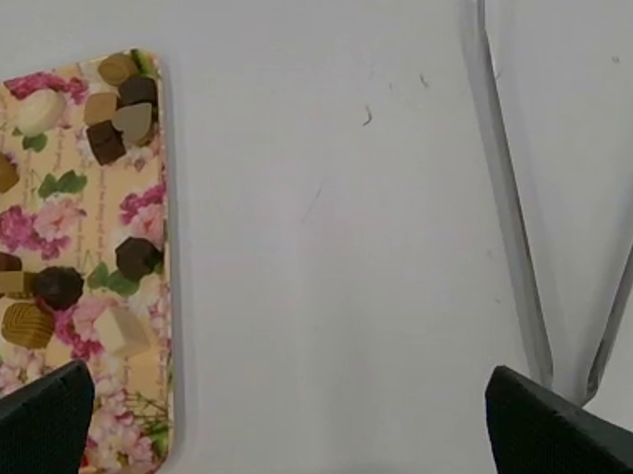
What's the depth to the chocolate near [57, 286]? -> About 40 cm.
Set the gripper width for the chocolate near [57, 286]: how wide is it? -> About 3 cm, judging by the image.
